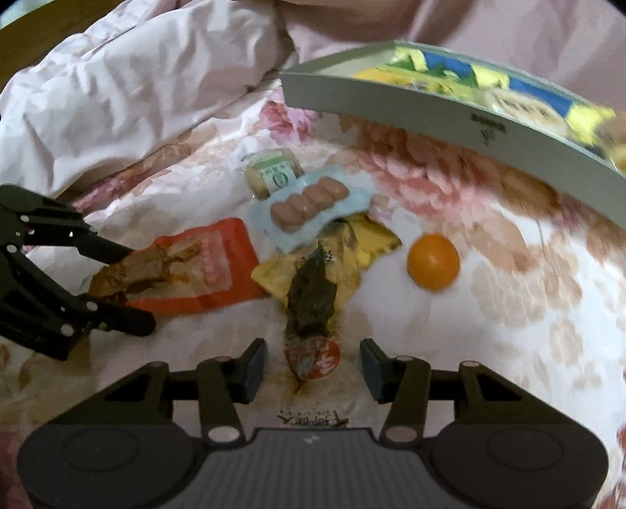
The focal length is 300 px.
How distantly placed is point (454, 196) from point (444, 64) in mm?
241

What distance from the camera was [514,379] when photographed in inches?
5.20

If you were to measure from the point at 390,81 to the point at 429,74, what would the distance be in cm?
8.2

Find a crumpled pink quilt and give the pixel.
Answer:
(138,96)

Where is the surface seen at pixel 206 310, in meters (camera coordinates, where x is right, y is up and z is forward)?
(-0.067, -0.035, 0.180)

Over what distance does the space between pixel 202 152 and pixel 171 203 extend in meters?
0.12

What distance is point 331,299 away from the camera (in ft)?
0.50

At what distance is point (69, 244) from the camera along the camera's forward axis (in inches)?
6.79

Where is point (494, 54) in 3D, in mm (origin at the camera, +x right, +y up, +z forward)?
(303, 345, 357)

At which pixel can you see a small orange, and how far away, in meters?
[432, 262], 0.169 meters

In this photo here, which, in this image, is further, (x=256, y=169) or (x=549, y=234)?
(x=256, y=169)

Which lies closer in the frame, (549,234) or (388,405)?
(388,405)

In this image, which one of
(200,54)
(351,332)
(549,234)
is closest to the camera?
(351,332)

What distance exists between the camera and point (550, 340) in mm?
141

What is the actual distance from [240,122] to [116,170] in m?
0.17

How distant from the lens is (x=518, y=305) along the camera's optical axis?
0.530 ft

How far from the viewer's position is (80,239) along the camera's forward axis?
0.18 m

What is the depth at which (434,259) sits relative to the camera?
16.9 cm

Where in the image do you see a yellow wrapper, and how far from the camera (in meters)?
(366, 243), 0.200 meters

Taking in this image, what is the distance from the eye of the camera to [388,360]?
9.7 centimetres
